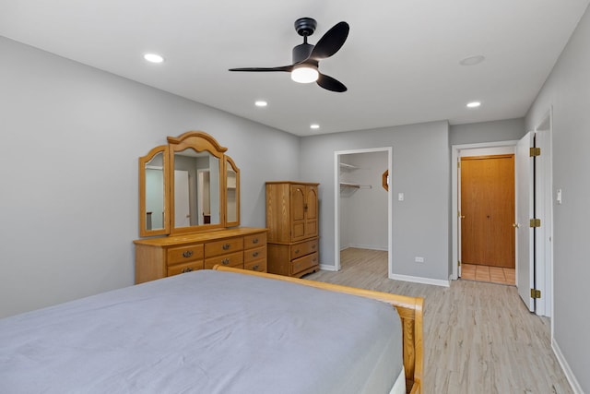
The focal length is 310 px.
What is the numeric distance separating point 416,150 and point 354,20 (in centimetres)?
317

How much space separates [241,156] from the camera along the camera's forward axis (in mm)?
4465

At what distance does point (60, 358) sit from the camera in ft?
3.50

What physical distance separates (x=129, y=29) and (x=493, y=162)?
19.7 ft

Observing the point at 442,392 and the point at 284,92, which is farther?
the point at 284,92

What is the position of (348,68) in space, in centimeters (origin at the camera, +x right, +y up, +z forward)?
(48, 116, 279)

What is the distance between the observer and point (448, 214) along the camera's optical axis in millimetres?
4562

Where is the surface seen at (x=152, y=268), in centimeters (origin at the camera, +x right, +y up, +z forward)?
(-134, -68, 290)

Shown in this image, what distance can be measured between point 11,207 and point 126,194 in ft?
2.86

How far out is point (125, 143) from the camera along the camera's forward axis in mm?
2992

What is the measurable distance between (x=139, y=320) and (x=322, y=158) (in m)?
4.58

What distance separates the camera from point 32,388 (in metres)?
0.90

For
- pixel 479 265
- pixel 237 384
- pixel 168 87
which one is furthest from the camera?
pixel 479 265

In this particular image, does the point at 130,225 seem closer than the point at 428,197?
Yes

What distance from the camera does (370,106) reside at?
3.94m

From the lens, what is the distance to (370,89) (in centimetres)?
330

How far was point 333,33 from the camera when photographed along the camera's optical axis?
167 cm

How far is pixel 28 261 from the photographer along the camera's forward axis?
2.33m

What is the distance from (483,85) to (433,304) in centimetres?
257

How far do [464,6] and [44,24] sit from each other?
8.94 ft

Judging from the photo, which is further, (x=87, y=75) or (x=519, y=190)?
(x=519, y=190)

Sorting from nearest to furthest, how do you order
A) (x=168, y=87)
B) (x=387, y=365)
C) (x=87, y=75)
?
(x=387, y=365) → (x=87, y=75) → (x=168, y=87)

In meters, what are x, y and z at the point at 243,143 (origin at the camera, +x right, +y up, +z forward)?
(-0.75, 0.78, 4.50)
